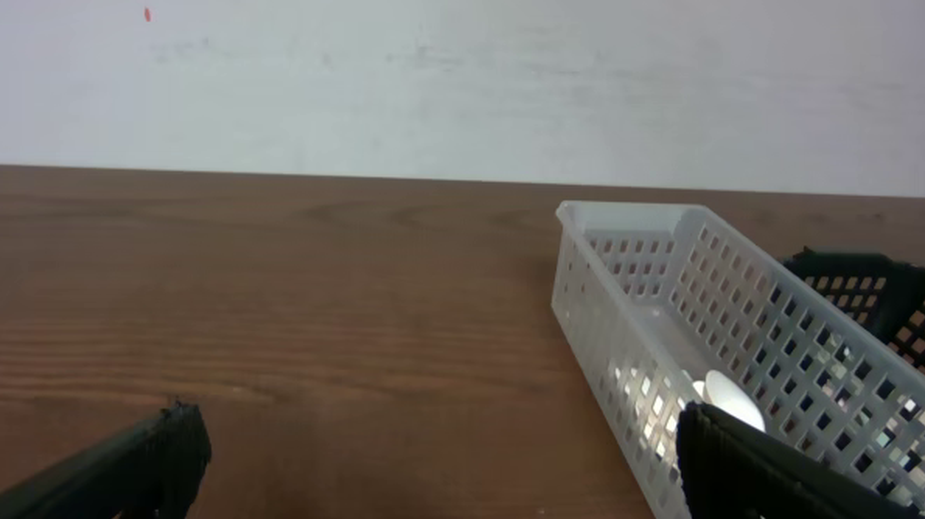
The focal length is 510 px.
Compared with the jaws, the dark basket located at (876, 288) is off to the right.
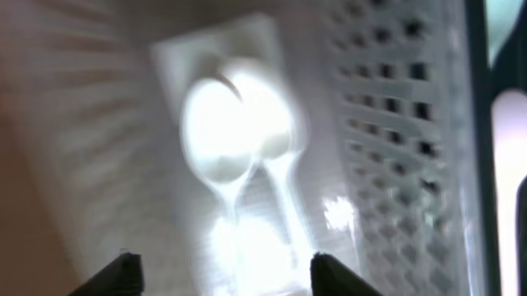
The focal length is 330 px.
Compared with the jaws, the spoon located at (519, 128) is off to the right.
